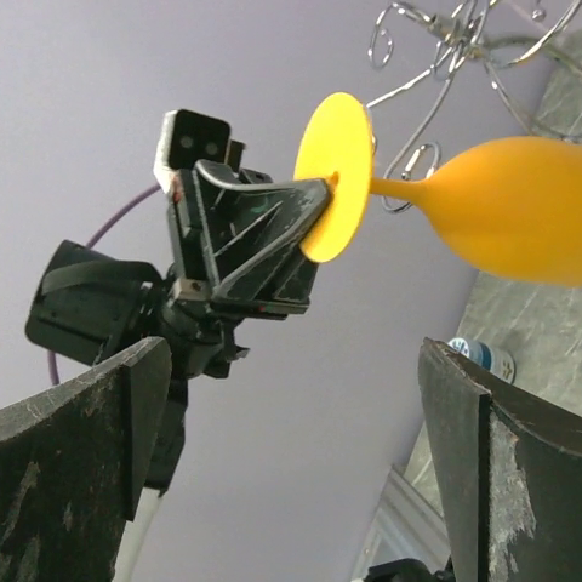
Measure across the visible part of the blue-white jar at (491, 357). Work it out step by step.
Physical span ≈ 8.1 cm
Endpoints: (457, 337), (515, 371)
Apparent span = √((515 − 457)² + (371 − 337)²) = 67 px
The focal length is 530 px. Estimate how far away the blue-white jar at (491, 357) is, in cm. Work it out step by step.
Distance = focal length × physical span / apparent span = 530 × 8.1 / 67 = 64.1 cm
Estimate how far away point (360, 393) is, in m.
0.778
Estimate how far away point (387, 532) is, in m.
0.768
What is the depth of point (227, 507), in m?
0.743
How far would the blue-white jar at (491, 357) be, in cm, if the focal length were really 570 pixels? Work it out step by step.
Distance = focal length × physical span / apparent span = 570 × 8.1 / 67 = 68.9 cm
